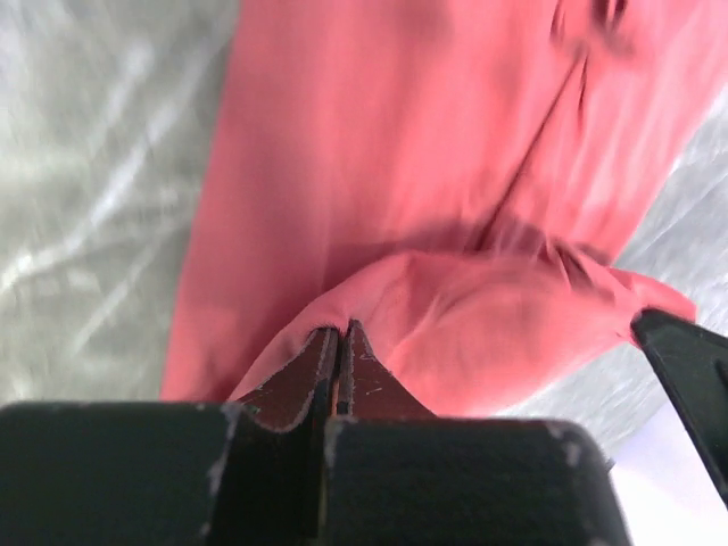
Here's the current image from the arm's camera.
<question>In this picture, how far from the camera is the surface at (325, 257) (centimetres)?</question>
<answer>17.7 cm</answer>
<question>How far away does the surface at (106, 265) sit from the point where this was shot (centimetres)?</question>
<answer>14.5 cm</answer>
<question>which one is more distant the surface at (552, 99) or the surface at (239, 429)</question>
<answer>the surface at (552, 99)</answer>
